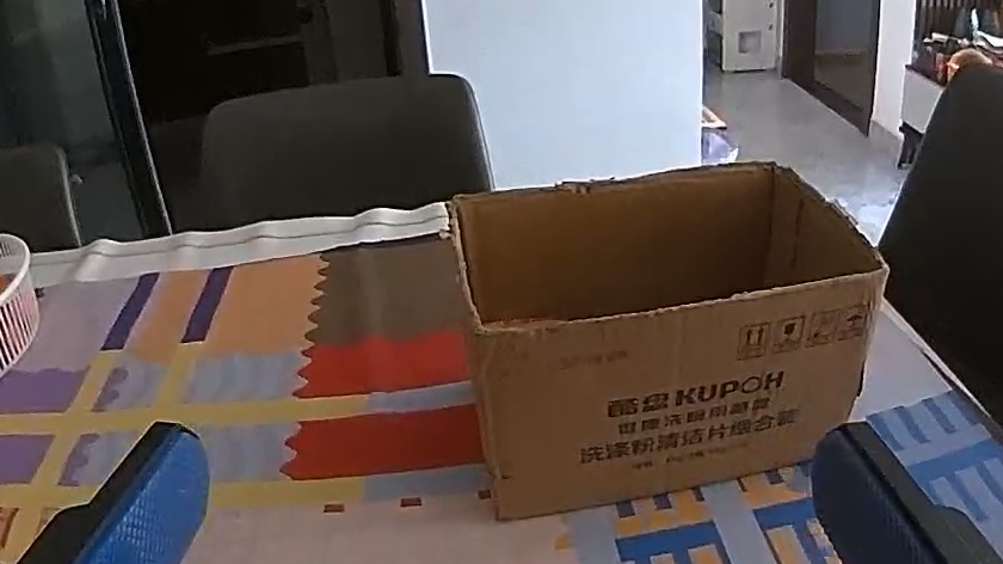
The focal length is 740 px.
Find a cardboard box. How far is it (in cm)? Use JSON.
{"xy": [660, 332], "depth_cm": 35.8}
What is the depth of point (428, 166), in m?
0.919
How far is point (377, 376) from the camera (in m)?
0.558
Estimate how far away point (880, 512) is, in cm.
8.4
